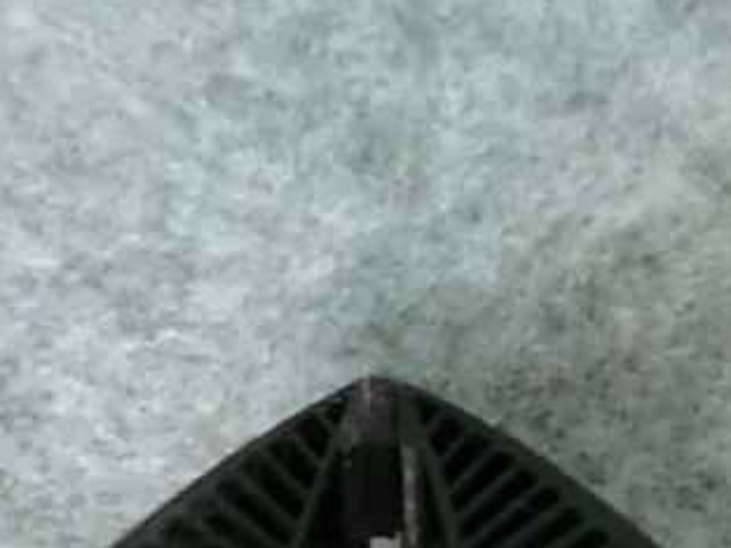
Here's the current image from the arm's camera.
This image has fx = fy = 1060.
3.4 inches — is point (544, 247) closer than that to the camera? No.
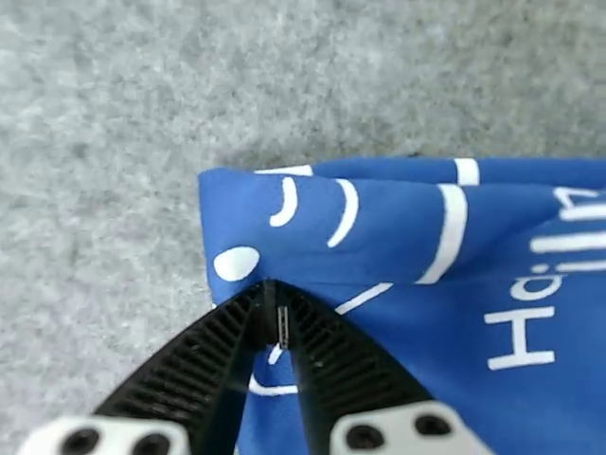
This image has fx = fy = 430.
2 inches — is point (324, 200) closer than that to the camera? No.
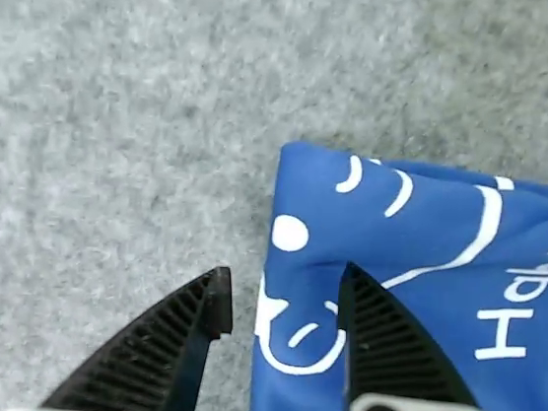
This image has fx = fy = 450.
3.1 inches — is point (340, 137) closer than that to the camera? No.
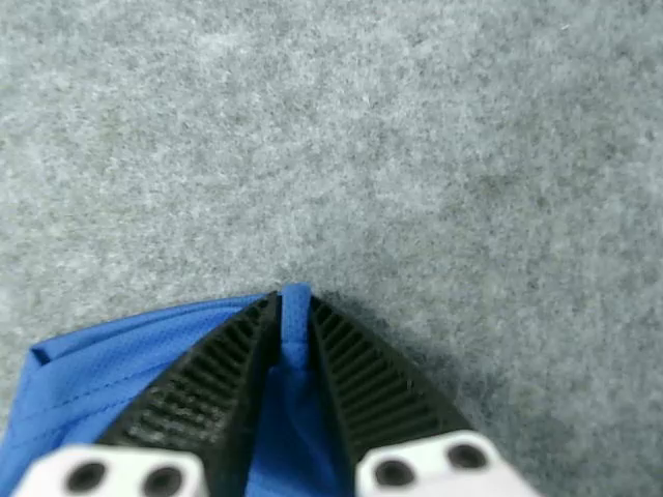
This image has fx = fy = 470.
3.9 inches — is point (456, 454) closer than that to the camera? Yes.
